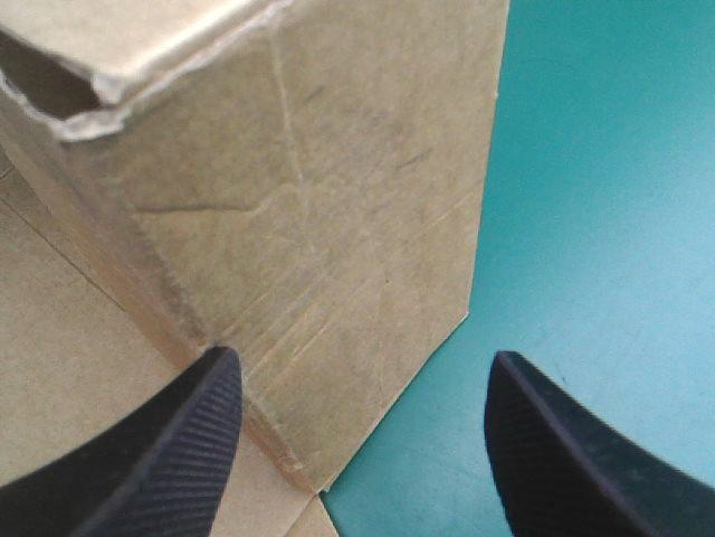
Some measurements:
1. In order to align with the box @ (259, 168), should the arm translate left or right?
Left.
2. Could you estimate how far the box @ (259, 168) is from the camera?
9.7 cm.
